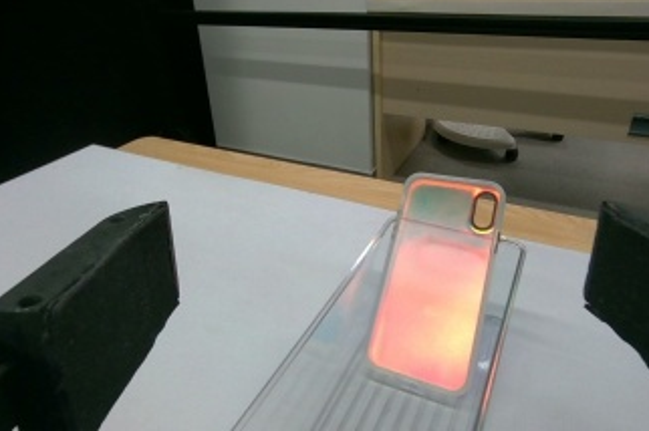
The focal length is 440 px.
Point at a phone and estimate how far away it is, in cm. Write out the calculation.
Position in the image: (430, 313)
Edge pixels: (413, 388), (459, 179)
Size in pixels = sqrt((459 - 413)^2 + (388 - 179)^2) = 214 px
Physical size: about 14.8 cm
Depth = focal length * physical size / size in pixels = 440 * 14.8 / 214 = 30.4 cm
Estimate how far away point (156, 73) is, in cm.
149.3
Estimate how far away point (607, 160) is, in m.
1.866
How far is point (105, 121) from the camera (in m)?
1.493
